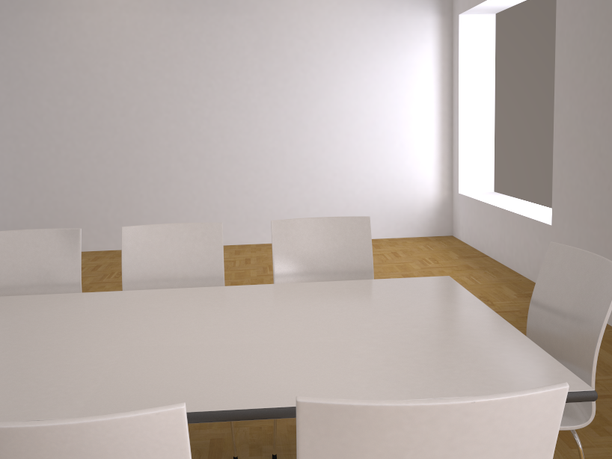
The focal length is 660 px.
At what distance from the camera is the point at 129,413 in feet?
3.58

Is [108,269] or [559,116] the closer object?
[559,116]

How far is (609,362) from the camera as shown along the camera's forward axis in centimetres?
375

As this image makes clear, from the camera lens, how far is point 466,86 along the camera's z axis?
23.9ft

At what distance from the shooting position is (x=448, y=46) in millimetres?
7413

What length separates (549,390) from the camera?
1152 millimetres

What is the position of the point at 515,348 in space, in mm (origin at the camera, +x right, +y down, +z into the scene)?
(600, 342, 1933)

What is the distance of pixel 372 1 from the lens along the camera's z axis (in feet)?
23.8

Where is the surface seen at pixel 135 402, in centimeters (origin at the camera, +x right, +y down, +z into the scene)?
(-42, 42, 162)

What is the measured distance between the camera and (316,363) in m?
1.85

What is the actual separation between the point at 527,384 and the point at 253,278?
439 cm

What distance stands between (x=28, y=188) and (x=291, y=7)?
353 centimetres

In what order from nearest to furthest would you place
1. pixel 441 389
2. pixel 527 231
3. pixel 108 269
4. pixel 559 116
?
pixel 441 389, pixel 559 116, pixel 527 231, pixel 108 269

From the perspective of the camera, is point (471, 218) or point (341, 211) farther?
point (341, 211)

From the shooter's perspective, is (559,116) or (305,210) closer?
(559,116)

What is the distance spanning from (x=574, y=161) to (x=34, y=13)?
5.62 metres

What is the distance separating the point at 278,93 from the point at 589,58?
363cm

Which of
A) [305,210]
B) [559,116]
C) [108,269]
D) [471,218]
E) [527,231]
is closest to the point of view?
[559,116]

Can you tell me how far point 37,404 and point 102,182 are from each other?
6.02m

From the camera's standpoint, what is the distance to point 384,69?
7.39 m

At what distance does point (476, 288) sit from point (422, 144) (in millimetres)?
2596

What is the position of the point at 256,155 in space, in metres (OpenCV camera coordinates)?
(-0.56, -0.84, 7.44)

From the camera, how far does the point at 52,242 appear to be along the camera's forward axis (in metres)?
3.08
